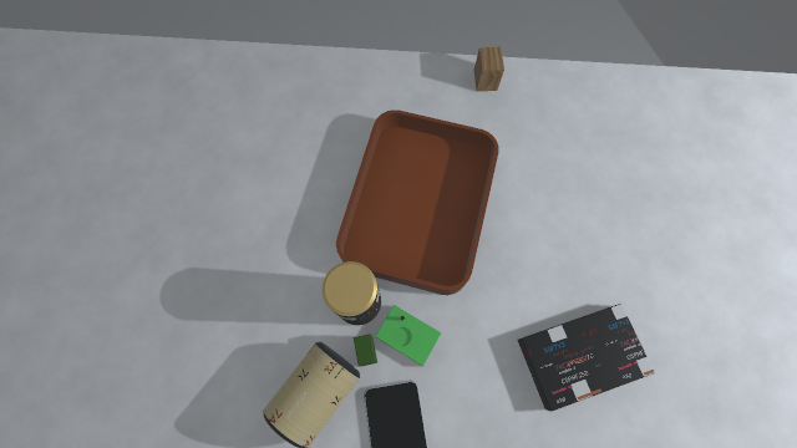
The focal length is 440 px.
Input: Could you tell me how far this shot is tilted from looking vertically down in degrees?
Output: 18
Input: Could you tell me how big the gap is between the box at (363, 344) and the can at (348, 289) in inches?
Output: 0.7
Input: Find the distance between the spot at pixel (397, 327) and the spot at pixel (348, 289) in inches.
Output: 5.0
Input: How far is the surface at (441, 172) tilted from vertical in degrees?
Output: 90
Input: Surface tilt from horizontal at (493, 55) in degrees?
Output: 0
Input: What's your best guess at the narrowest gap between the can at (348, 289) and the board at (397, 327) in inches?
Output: 0.5
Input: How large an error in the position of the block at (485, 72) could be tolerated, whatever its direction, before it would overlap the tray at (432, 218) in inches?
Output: 3.7
